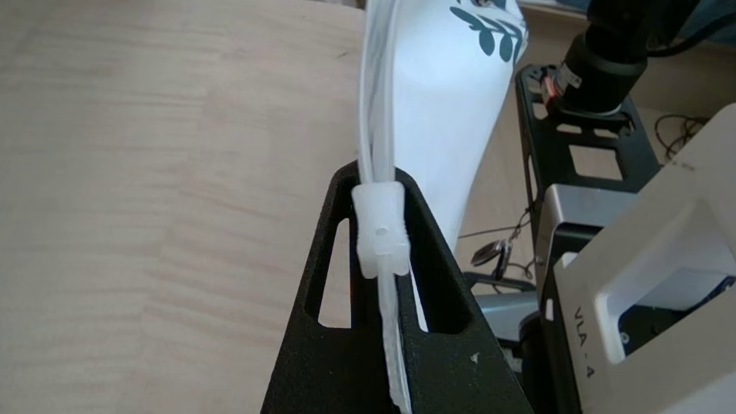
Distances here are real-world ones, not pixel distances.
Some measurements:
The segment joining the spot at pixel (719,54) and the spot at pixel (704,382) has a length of 150 centimeters.
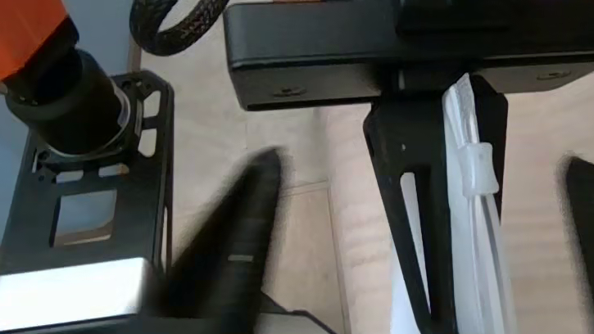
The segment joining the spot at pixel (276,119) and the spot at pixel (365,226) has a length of 111 centimeters.
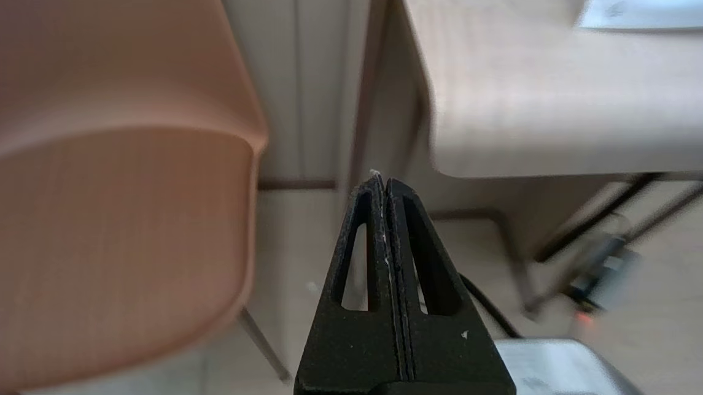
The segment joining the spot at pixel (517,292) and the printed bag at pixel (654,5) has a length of 71 centimeters.
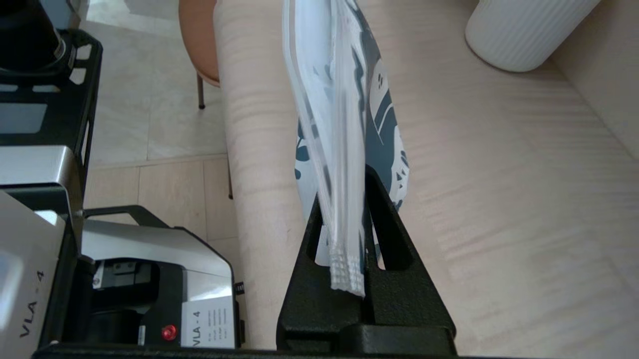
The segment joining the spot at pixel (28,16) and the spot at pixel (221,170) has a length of 76 centimeters.
